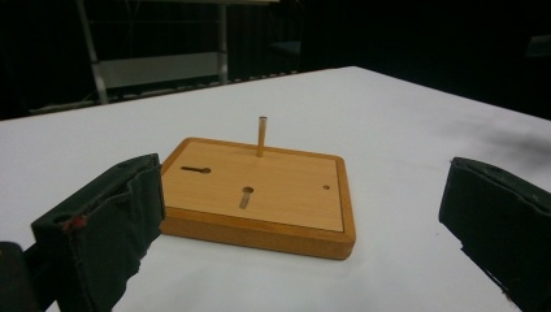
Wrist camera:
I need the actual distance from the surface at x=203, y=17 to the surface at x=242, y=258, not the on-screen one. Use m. Looks like 2.17 m.
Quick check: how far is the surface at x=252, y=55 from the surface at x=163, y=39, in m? They're about 0.95 m apart.
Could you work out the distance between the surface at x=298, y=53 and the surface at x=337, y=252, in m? Best guess: 1.78 m.
